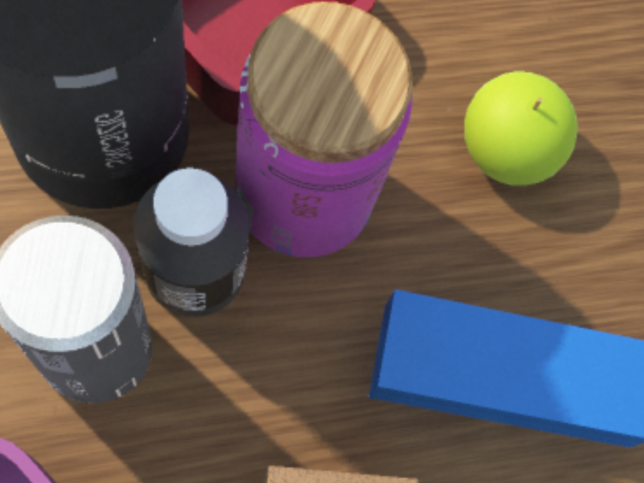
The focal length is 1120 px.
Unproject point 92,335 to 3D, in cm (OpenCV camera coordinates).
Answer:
(-8.5, 3.5, 42.7)

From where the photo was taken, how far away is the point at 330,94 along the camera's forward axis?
0.449 m

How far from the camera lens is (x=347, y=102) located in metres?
0.448

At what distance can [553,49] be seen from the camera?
0.630 m

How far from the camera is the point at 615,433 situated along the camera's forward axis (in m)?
0.538

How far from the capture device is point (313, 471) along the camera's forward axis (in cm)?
49.0

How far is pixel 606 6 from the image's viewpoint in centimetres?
64.2

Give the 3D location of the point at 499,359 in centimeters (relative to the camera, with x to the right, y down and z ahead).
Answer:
(8.7, 5.8, 53.9)

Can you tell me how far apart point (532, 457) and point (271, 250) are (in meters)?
0.171

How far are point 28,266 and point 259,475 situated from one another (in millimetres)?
175

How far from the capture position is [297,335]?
0.569 m

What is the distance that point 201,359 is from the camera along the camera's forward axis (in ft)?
1.840
